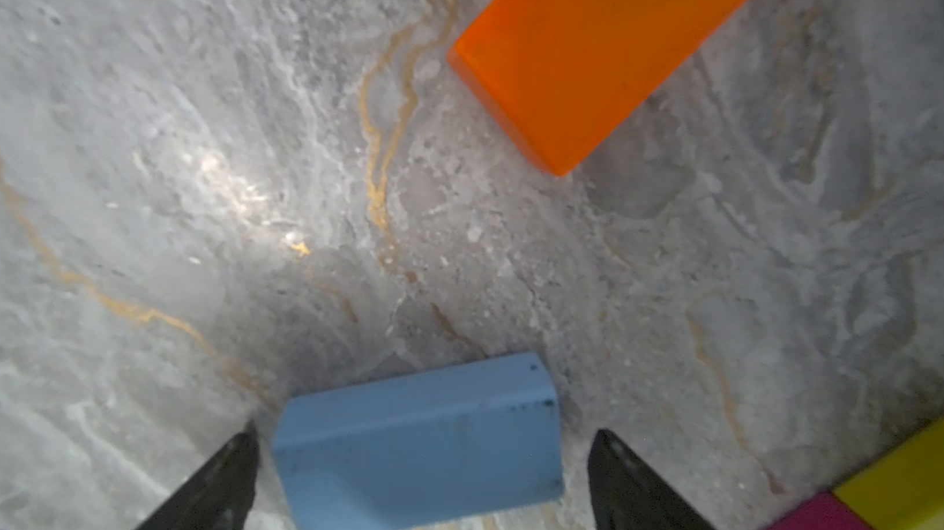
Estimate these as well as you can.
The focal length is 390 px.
Relative to where the gripper currently aims, the blue block lies 0 mm left and 14 mm up.
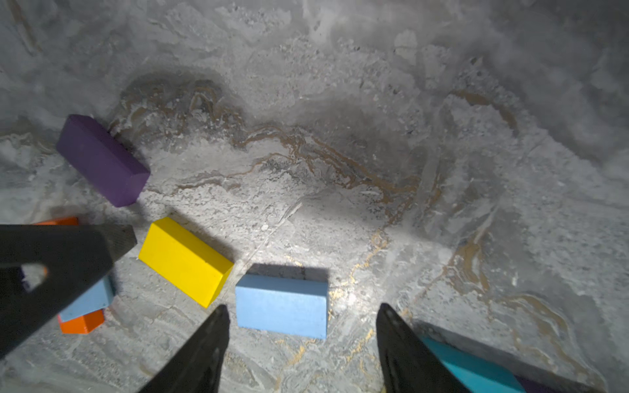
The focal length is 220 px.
Relative to where the gripper currently aims, the orange block @ column 82, row 325 lies 180 mm left and 79 mm down.
